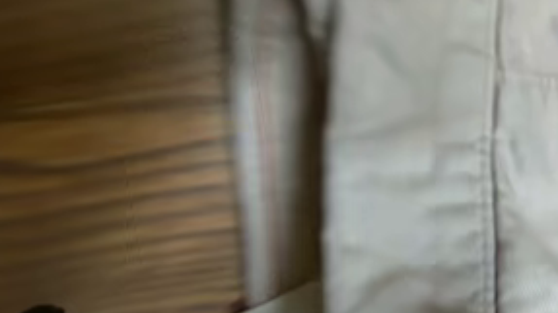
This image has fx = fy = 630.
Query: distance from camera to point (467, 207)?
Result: 16.8 cm
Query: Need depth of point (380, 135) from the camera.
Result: 16.3 cm
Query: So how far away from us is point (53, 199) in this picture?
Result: 16.1 cm
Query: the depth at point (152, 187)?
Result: 16.3 cm
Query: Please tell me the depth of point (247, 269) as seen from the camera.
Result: 16.9 cm
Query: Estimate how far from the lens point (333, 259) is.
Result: 16.7 cm
